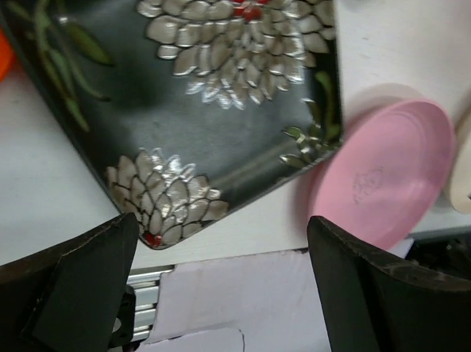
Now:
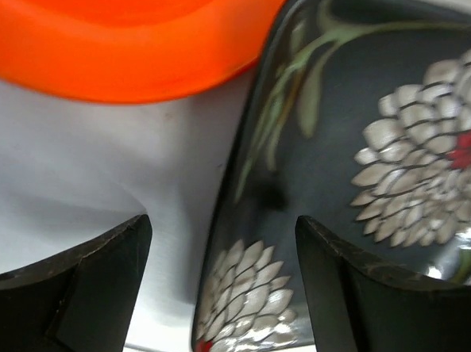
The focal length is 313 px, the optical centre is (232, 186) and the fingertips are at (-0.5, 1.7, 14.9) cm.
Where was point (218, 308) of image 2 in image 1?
[147, 209]
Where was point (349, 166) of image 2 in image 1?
[162, 65]
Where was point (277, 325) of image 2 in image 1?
[209, 204]
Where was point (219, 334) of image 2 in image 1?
[164, 228]
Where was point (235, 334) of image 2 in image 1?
[178, 223]
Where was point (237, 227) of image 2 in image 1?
[111, 147]
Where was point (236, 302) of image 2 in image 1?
[162, 201]
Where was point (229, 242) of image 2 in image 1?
[113, 160]
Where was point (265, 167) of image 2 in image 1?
[95, 98]
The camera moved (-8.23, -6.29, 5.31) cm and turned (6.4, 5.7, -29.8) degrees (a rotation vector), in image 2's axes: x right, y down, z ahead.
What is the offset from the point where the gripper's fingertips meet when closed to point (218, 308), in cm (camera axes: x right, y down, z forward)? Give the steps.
In image 1: (147, 209)
Lens distortion: small
Corrected for the turn = (147, 209) rotated by (-6.4, -5.7, 29.8) degrees = (104, 189)
Parallax in y = 189 - 308 = -119 px
Pixels from centre = 189 - 186 = 3 px
Depth = (focal length × move down - pixels from centre × move ahead) / parallax = (313 × (-6.29) - 3 × 5.31) / (-119) = (-1968.77 - 15.93) / (-119) = -1984.7 / (-119) = 16.7 cm
Right of the camera = (x - centre x) × depth / focal length = (218 - 232) × 16.7 / 313 = -0.7 cm
Down from the camera = (y - centre y) × depth / focal length = (308 - 186) × 16.7 / 313 = 6.5 cm
From the fingertips = (right, down, depth) - fingertips = (-0.7, 6.5, 16.7) - (-0.5, 1.7, 14.9) = (-0.2, 4.8, 1.8) cm
If I closed now, would that point be between the fingertips? no
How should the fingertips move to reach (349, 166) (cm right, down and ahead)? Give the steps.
In image 1: (162, 65)
Lens distortion: small
Corrected for the turn = (162, 65) rotated by (-6.4, -5.7, 29.8) degrees = (193, 75)
Parallax in x = 193 - 349 = -156 px
Pixels from centre = 193 - 232 = -39 px
Depth = (focal length × move right - pixels from centre × move ahead) / parallax = (313 × (-8.23) - (-39) × 5.31) / (-156) = (-2575.99 - (-207.09)) / (-156) = -2368.9 / (-156) = 15.2 cm
Right of the camera = (x - centre x) × depth / focal length = (349 - 232) × 15.2 / 313 = 5.7 cm
Down from the camera = (y - centre y) × depth / focal length = (166 - 186) × 15.2 / 313 = -1.0 cm
From the fingertips = (right, down, depth) - fingertips = (5.7, -1.0, 15.2) - (-0.5, 1.7, 14.9) = (6.2, -2.7, 0.3) cm
If I closed now, would that point be between the fingertips? no
